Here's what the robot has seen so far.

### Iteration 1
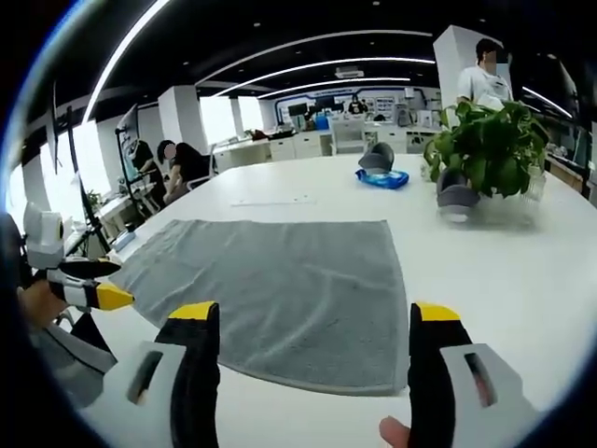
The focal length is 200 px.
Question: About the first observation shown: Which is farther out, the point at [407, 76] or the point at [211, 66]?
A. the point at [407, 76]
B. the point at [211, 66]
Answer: A


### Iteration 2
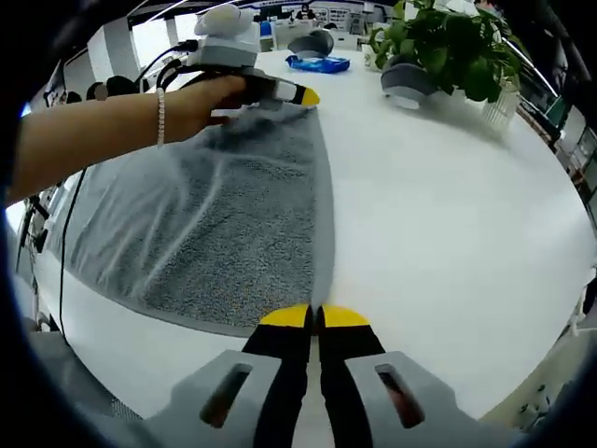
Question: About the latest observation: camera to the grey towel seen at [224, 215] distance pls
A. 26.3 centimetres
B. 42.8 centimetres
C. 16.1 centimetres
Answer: C

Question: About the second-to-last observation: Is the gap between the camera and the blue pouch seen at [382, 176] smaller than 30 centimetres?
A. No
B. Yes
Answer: A

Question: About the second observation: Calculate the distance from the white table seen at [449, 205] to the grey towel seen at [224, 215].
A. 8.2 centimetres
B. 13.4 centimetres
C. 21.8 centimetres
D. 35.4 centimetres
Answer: C

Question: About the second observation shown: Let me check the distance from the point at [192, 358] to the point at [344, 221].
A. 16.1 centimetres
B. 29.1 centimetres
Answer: A

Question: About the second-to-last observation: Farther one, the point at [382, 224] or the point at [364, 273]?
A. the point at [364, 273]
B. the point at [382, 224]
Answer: B

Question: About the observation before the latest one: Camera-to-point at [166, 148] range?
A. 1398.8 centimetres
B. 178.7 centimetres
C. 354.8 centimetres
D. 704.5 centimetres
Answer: B

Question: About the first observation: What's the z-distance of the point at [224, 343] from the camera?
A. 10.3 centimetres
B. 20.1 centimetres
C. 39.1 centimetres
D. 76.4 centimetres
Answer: B

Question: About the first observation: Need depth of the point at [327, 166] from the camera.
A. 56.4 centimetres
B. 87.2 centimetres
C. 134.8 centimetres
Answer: B

